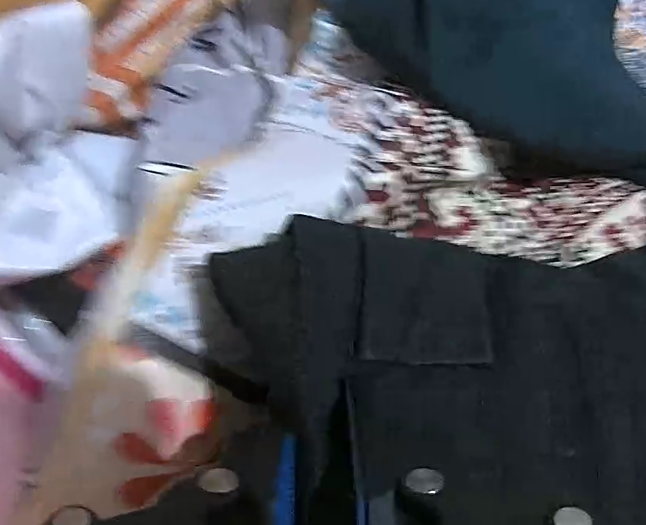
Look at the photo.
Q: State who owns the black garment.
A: Can't tell from the photo
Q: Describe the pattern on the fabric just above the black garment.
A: Dark red, black and cream print
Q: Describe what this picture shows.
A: A slightly blurry close-up shows a black garment with round metallic fasteners lying among a jumble of white, patterned and dark teal fabrics.
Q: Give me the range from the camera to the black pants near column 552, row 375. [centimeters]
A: 13.5 cm
